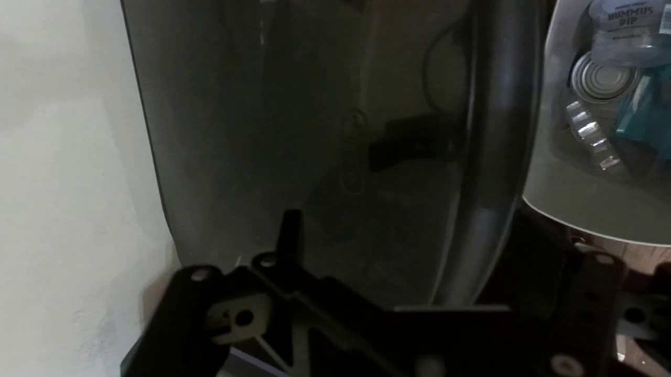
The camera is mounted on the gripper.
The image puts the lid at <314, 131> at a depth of 19.5 cm.
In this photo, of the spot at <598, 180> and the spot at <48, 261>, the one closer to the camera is the spot at <48, 261>.
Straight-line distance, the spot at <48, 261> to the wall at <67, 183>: 8.4 cm.
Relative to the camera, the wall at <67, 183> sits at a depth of 39.3 cm.
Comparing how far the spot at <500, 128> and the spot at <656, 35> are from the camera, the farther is the spot at <656, 35>.
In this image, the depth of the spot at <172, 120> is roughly 28.1 cm.
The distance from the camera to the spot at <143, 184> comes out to 45.7 cm.
